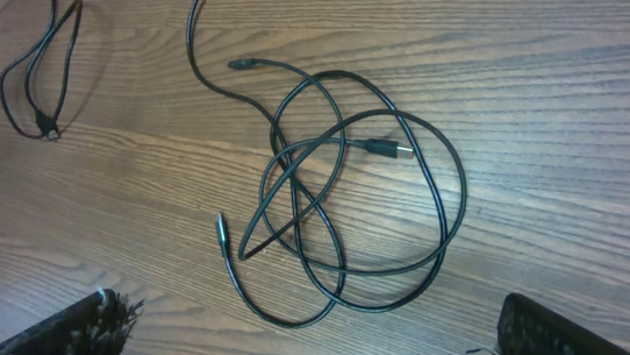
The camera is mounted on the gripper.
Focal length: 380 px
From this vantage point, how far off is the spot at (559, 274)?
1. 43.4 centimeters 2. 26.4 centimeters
2. 26.4 centimeters

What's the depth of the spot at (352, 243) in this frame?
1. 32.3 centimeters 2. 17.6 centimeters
1. 32.3 centimeters

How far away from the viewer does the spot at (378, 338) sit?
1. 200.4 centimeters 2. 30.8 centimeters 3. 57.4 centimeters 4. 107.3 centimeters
2. 30.8 centimeters

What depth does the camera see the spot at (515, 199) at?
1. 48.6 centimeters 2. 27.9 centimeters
2. 27.9 centimeters

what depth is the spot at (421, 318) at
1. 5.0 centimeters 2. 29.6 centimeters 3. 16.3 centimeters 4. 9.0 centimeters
2. 29.6 centimeters

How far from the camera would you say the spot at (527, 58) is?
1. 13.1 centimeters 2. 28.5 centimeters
2. 28.5 centimeters

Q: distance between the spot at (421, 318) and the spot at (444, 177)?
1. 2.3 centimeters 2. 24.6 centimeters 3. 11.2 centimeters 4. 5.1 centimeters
3. 11.2 centimeters

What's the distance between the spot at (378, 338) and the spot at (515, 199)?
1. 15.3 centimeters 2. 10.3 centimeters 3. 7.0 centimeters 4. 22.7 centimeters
1. 15.3 centimeters

